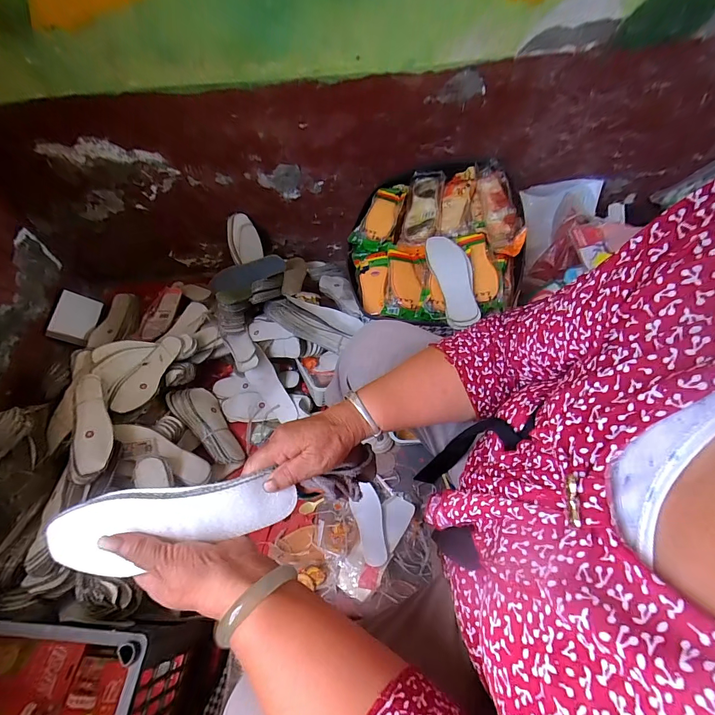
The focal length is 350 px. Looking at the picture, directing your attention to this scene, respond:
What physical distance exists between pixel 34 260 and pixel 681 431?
1.43 m

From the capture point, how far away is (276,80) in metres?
0.83

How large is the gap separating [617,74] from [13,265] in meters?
1.59

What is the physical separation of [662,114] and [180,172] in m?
1.26

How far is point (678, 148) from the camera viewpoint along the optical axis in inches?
40.02

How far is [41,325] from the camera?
1.01 m

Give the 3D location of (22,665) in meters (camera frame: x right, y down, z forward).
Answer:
(-0.574, 0.528, 0.570)

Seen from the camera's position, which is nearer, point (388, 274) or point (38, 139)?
point (388, 274)

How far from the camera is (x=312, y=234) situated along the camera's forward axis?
1.14 m

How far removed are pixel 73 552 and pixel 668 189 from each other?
1621mm

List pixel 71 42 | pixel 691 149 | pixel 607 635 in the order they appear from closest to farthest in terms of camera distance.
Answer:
pixel 607 635, pixel 71 42, pixel 691 149

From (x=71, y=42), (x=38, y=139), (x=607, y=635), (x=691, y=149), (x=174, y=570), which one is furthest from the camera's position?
(x=691, y=149)

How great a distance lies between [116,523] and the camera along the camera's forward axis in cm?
30.0

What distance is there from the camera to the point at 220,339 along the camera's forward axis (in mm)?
936

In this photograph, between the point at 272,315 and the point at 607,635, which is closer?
the point at 607,635

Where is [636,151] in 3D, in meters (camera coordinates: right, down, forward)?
(0.779, -0.571, 1.012)

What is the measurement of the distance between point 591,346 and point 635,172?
1166 millimetres

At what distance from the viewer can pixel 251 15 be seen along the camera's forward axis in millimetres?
805

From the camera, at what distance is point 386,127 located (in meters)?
0.91

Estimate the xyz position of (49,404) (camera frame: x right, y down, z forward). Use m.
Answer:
(-0.761, 0.120, 0.852)

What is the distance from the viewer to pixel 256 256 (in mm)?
1096

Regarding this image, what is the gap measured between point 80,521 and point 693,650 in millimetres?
411
